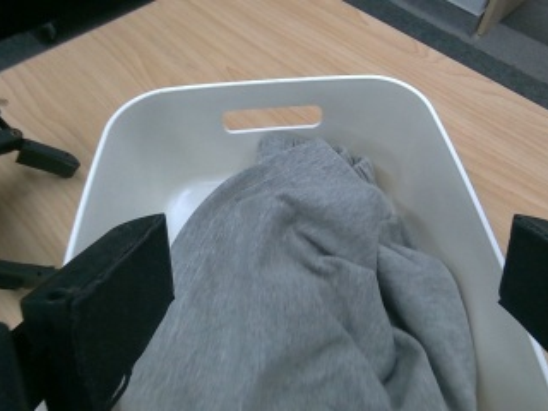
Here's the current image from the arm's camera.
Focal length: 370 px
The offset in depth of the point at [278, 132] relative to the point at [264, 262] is 9.2 cm.
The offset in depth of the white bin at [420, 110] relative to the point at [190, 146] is -5.1 cm.
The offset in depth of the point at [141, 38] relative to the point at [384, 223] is 21.5 cm.
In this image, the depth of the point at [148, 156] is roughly 26.7 cm.
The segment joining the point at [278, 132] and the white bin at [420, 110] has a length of 10.1 cm.
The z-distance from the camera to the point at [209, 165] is 30.4 cm.
